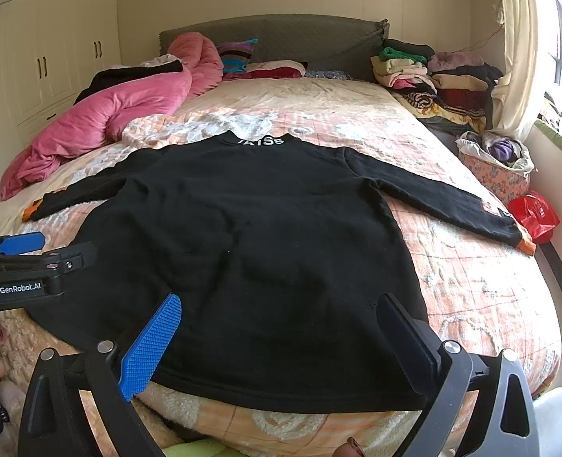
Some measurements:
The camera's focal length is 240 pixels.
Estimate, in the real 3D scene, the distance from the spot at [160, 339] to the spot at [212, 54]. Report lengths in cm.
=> Roughly 205.4 centimetres.
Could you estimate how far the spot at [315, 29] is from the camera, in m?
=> Roughly 1.513 metres.
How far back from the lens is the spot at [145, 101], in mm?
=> Roughly 674 millimetres.
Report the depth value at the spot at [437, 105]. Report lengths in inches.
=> Roughly 48.0 inches.
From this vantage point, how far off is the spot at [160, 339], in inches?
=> Roughly 3.3 inches.
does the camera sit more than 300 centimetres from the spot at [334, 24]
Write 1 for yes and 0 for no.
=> 0
